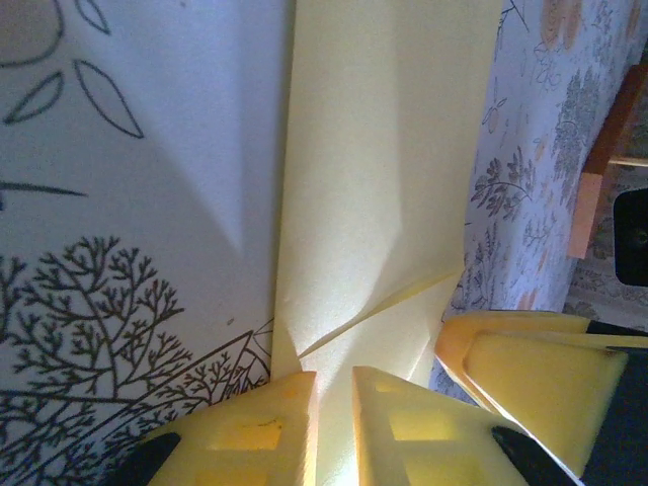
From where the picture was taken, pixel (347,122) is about 8.3 centimetres away.
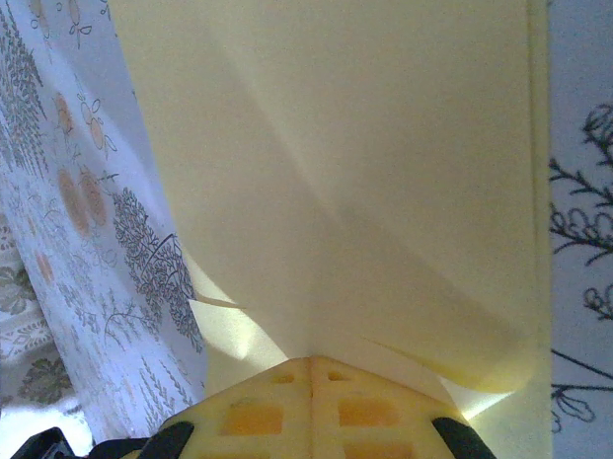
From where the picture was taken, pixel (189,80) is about 9.3 centimetres away.
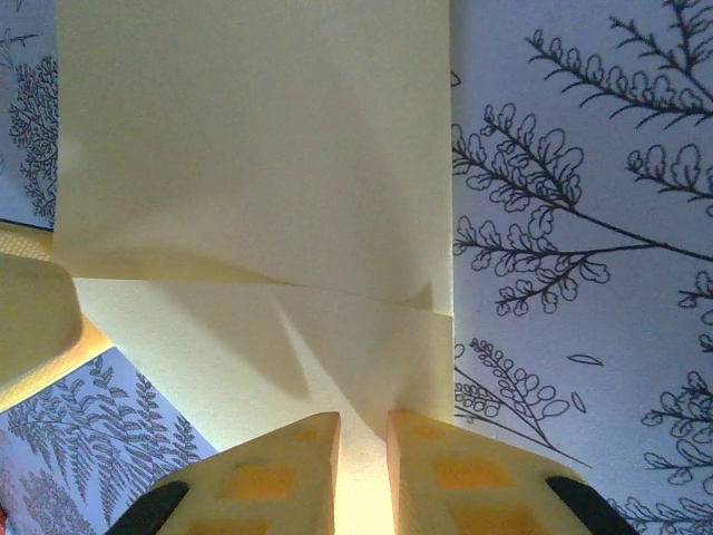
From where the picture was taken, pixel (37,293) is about 7.2 centimetres away.
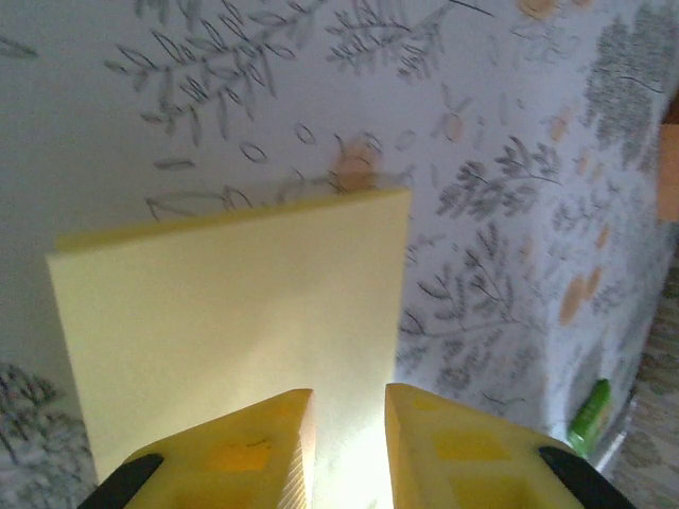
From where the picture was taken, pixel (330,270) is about 12.1 centimetres away.
